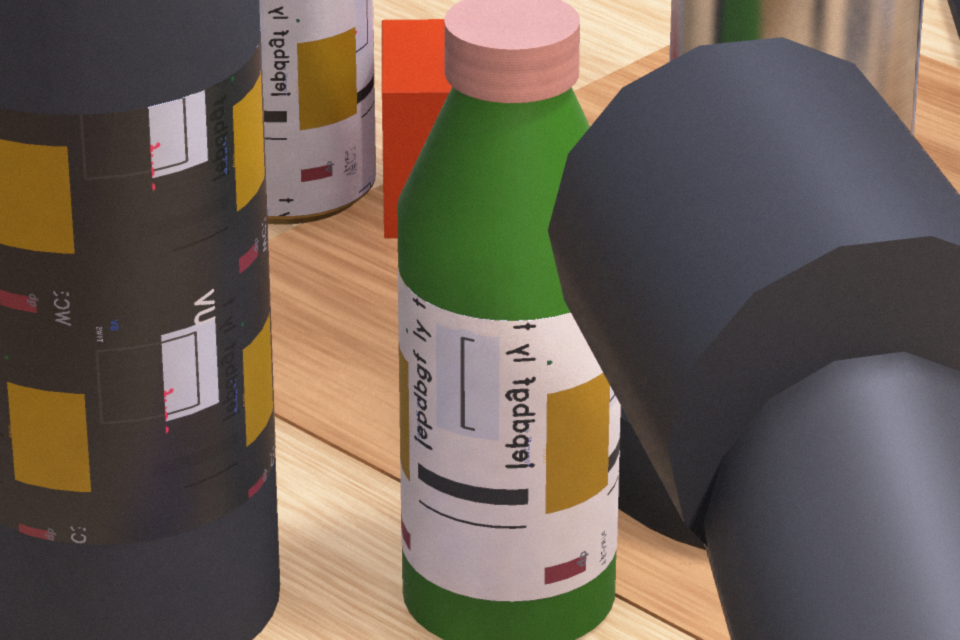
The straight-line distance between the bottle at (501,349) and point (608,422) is 4.0 cm.
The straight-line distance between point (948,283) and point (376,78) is 65.2 cm.
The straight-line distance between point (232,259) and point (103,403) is 4.3 cm.
